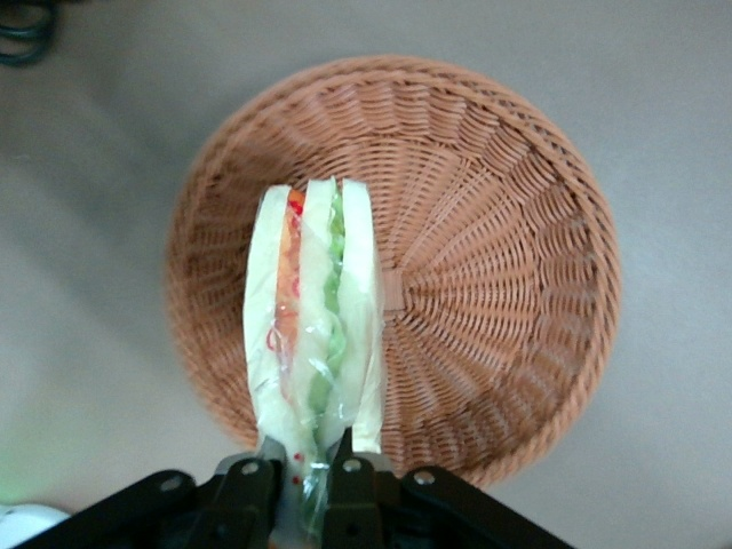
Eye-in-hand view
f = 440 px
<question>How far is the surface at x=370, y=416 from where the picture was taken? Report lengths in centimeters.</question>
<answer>15.2 cm</answer>
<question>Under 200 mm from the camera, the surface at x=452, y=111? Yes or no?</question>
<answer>no</answer>
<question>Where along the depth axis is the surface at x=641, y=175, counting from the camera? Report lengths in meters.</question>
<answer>0.297 m</answer>
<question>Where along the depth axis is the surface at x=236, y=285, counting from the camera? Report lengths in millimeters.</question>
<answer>335 mm</answer>
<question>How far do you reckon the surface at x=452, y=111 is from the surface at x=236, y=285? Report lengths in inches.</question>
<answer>7.7 in</answer>
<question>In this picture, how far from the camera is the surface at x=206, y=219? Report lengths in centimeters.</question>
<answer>29.7 cm</answer>
